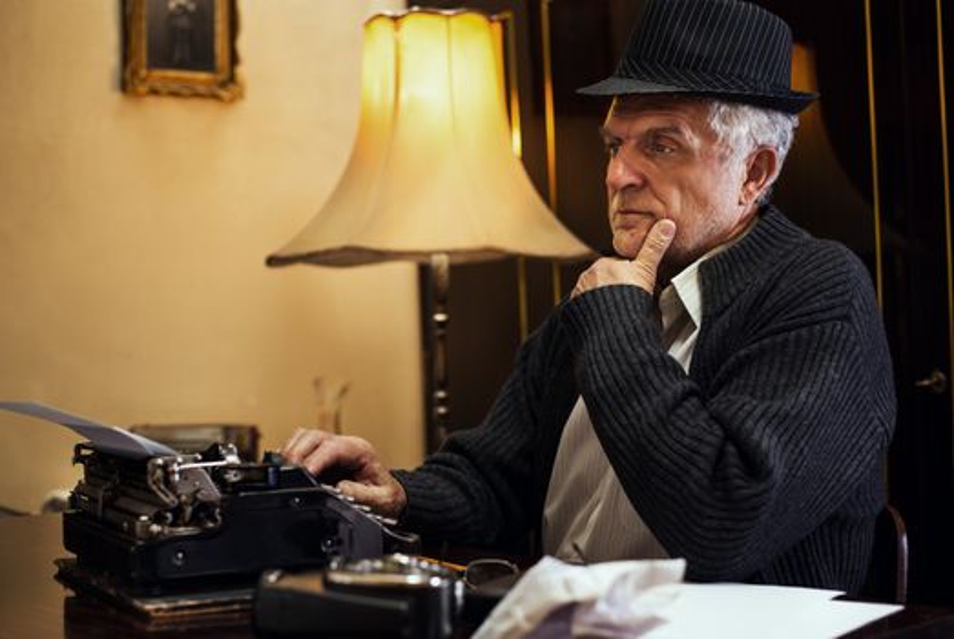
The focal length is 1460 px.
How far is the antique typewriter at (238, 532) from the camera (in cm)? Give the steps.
Opposite edges: (62, 534), (414, 540)
Actual size ≈ 37.7 cm
Size in the image = √((414 - 62)² + (540 - 534)²) = 352 px
Depth = focal length · actual size / size in the image = 1460 · 37.7 / 352 = 156.4 cm
